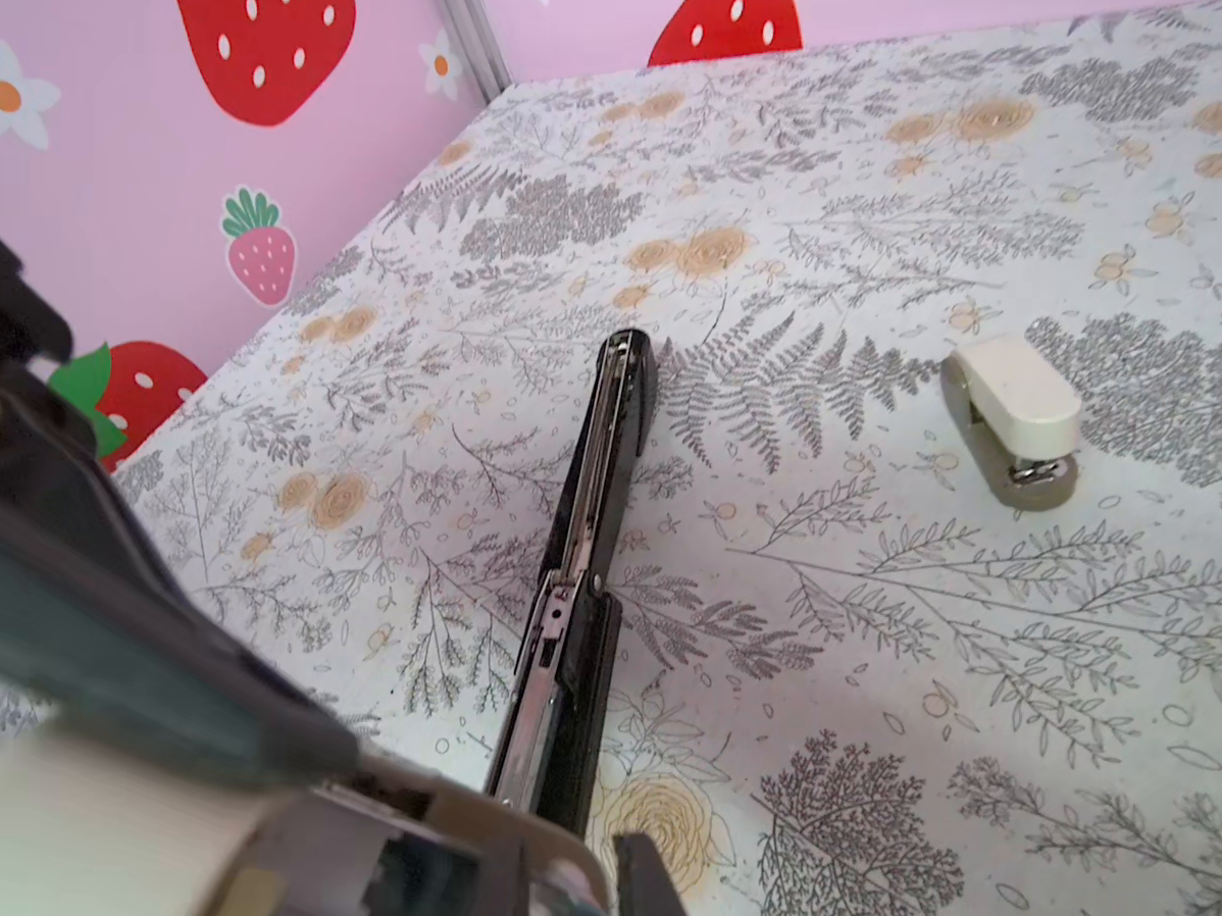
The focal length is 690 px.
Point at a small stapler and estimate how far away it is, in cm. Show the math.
Pixel: (1008, 397)
Endpoints: (968, 447), (1076, 392)
Apparent span = √((1076 − 968)² + (447 − 392)²) = 121 px
Physical span ≈ 4.5 cm
Distance = focal length × physical span / apparent span = 690 × 4.5 / 121 = 25.7 cm
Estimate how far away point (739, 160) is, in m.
0.473
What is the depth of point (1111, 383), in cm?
27.0
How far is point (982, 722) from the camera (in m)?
0.215
